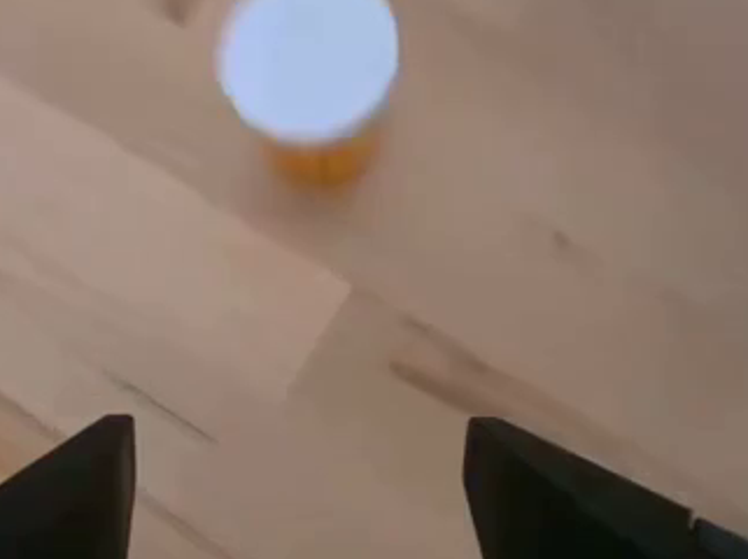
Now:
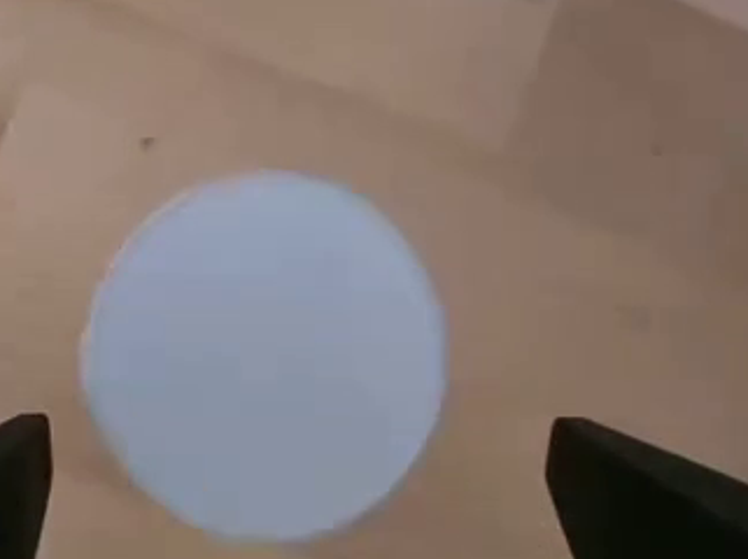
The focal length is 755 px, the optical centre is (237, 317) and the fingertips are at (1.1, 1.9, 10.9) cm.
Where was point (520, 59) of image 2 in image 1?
out of view
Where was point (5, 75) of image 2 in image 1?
out of view
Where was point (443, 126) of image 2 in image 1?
[472, 13]
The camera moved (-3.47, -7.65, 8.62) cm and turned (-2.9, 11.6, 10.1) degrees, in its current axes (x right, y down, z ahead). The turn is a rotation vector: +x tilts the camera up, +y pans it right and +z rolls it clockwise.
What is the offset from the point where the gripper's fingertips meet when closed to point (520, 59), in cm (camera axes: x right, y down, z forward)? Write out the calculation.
In image 1: out of view, so can't triangulate
Depth ≈ 15.8 cm
Right of the camera = (x - centre x) * depth / focal length = (520 - 237) * 15.8 / 755 = 5.9 cm
Down from the camera = (y - centre y) * depth / focal length = (59 - 317) * 15.8 / 755 = -5.4 cm
Offset = (right, down, depth) - fingertips = (5.9, -5.4, 15.8) - (1.1, 1.9, 10.9) = (4.8, -7.3, 4.9) cm
Between the fingers? no
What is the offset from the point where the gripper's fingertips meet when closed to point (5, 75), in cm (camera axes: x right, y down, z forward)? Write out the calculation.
In image 1: out of view, so can't triangulate
Depth ≈ 15.3 cm
Right of the camera = (x - centre x) * depth / focal length = (5 - 237) * 15.3 / 755 = -4.7 cm
Down from the camera = (y - centre y) * depth / focal length = (75 - 317) * 15.3 / 755 = -4.9 cm
Offset = (right, down, depth) - fingertips = (-4.7, -4.9, 15.3) - (1.1, 1.9, 10.9) = (-5.8, -6.8, 4.4) cm
Between the fingers? no
